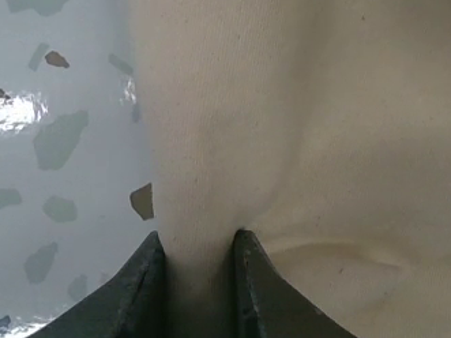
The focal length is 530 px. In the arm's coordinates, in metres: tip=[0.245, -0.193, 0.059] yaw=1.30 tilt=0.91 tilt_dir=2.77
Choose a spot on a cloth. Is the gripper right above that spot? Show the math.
Cloth: at (367, 32)
Where the gripper would land: (205, 240)
Error right in the picture ≈ 0.051 m
Error up in the picture ≈ 0.063 m
Picture right, in the arm's axes = (cos(yaw), sin(yaw)) = (cos(1.30), sin(1.30)) = (0.267, 0.964)
Picture up, in the arm's axes = (-sin(yaw), cos(yaw)) = (-0.964, 0.267)
Move = error right × picture right + error up × picture up = 0.051 × (0.267, 0.964) + 0.063 × (-0.964, 0.267) = (-0.047, 0.066) m
New position = tip + move = (0.245, -0.193) + (-0.047, 0.066) = (0.198, -0.127) m
Length of the move = √((-0.047)² + 0.066²) = 0.081 m
Lined up (within 0.02 m)? 0.081 ≥ 0.02, so no
